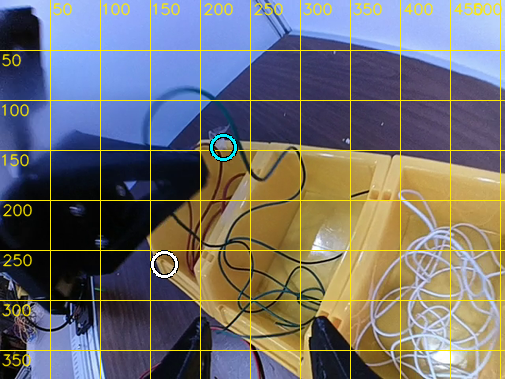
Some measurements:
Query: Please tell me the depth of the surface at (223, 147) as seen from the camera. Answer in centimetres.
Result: 29.9
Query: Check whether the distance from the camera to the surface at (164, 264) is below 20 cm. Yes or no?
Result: No
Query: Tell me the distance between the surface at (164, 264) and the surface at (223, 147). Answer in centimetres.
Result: 16.3
